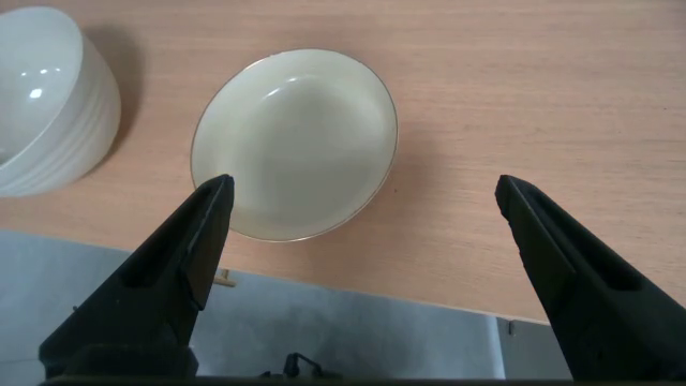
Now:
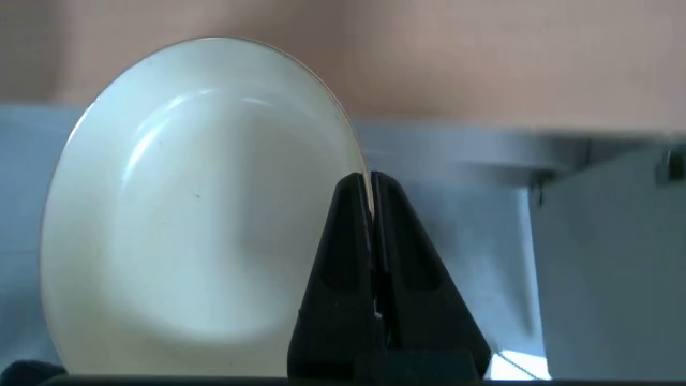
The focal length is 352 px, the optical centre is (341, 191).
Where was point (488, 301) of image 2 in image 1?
out of view
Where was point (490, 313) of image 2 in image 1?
out of view
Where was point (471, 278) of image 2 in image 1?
out of view
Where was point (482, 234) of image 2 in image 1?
[457, 356]
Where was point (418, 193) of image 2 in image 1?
[392, 308]
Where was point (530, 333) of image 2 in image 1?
out of view
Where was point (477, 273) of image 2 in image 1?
out of view
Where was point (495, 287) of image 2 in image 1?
out of view
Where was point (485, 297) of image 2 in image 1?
out of view
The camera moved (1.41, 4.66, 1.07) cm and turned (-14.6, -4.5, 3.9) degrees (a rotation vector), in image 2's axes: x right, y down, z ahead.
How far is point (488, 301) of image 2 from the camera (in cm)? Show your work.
Match in image 1: out of view, so can't triangulate
Depth ≈ 85.2 cm
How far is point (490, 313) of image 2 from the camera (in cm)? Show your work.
Match in image 1: out of view, so can't triangulate
Depth ≈ 85.0 cm
